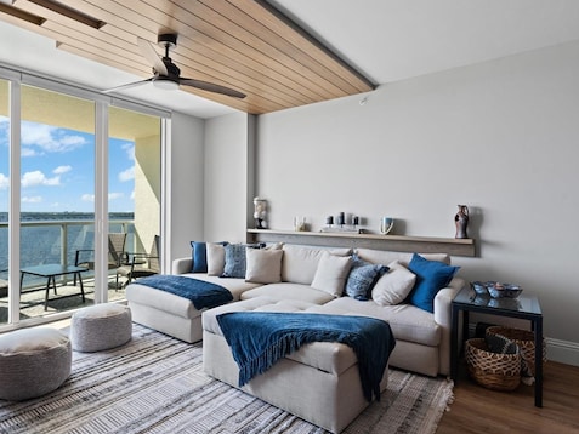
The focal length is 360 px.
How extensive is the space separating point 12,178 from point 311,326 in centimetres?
341

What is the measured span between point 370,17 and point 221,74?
162cm

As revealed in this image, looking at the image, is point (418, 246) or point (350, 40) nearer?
point (350, 40)

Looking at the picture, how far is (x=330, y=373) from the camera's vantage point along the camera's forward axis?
212 cm

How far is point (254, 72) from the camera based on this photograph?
364cm

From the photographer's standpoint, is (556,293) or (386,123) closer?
(556,293)

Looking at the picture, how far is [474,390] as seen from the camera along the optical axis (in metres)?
2.79

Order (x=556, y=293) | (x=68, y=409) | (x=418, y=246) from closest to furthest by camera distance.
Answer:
(x=68, y=409), (x=556, y=293), (x=418, y=246)

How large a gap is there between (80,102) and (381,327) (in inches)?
164

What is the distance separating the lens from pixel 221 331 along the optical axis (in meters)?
2.64

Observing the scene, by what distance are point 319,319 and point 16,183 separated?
3.39 m

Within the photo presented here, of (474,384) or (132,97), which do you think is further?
(132,97)

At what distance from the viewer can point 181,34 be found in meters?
2.82

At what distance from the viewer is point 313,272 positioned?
13.6 feet

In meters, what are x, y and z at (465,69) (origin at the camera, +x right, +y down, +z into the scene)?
(1.73, -1.47, 3.78)

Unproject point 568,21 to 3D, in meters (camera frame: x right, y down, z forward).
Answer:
(2.12, -1.51, 2.99)

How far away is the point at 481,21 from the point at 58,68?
3.94 meters

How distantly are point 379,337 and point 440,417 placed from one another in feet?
1.90

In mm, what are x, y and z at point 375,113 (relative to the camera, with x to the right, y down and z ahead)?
(978, -1206, 4306)

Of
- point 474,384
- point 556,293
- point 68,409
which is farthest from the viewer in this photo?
point 556,293

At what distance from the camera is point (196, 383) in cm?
264

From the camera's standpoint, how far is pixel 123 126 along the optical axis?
465cm

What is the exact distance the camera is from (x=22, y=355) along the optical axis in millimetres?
2241
